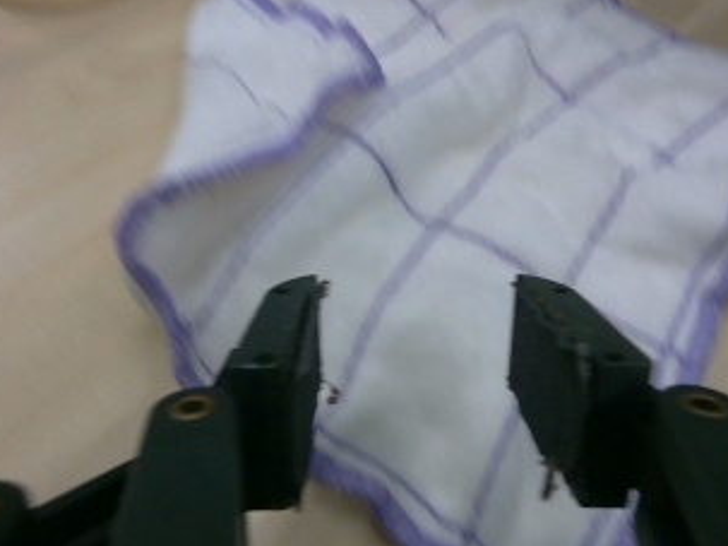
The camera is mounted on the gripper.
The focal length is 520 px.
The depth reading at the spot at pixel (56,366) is 13.3 centimeters.
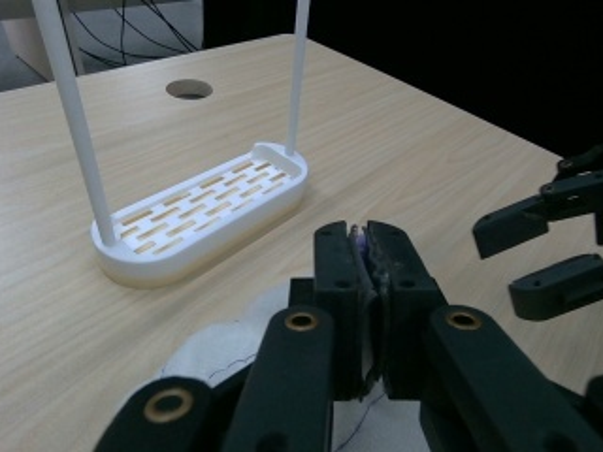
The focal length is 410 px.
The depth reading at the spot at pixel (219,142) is 38.5 centimeters.
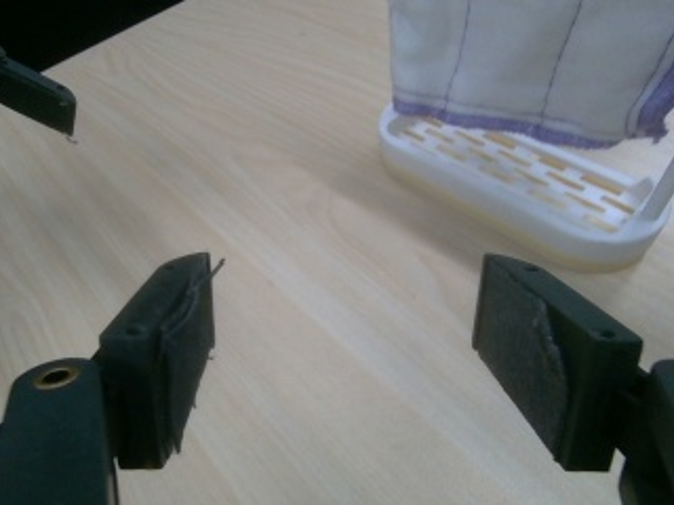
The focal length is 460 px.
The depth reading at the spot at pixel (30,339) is 25.0 centimeters.
